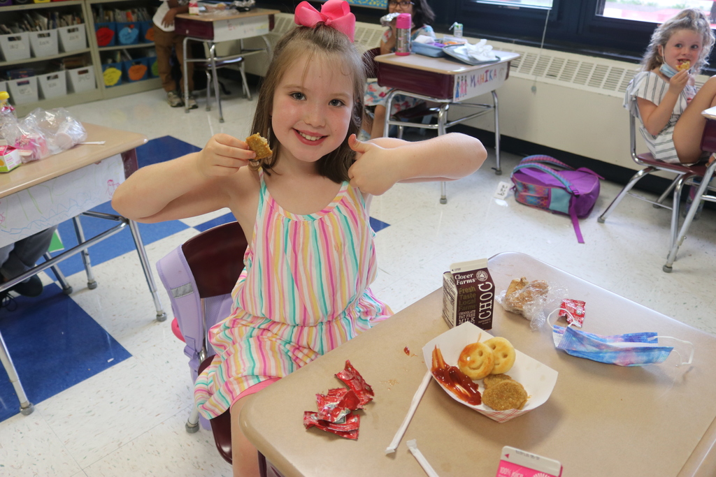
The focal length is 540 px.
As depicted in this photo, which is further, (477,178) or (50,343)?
(477,178)

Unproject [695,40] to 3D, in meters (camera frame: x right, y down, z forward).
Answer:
(1.55, -0.91, 2.47)

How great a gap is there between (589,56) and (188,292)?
9.85 ft

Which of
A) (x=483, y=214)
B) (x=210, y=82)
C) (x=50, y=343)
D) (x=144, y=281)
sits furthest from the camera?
(x=210, y=82)

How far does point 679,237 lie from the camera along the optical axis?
2447 mm

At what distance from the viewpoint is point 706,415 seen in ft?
2.52

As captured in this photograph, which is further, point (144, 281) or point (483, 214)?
point (483, 214)

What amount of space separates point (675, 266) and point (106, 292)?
101 inches

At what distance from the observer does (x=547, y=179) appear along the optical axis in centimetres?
304

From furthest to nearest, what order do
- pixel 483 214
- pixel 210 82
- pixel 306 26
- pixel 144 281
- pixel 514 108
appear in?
pixel 210 82 > pixel 514 108 > pixel 483 214 > pixel 144 281 > pixel 306 26

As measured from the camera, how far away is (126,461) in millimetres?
1513

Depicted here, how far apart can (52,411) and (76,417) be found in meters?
0.09

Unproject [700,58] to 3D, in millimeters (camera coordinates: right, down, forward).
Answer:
(1626, -855, 2547)

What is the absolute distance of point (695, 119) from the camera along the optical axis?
2.43 meters

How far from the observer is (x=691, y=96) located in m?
2.61

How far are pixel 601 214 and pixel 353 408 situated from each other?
2634mm

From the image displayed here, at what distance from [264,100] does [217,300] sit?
524 millimetres

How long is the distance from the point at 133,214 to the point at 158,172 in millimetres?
107

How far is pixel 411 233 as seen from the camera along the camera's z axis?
2779 mm

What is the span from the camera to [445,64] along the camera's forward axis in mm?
2938

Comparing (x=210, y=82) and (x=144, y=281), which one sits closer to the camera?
(x=144, y=281)

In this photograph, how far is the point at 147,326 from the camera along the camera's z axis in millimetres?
2088

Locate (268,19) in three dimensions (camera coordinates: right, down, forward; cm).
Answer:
(-78, -191, 470)
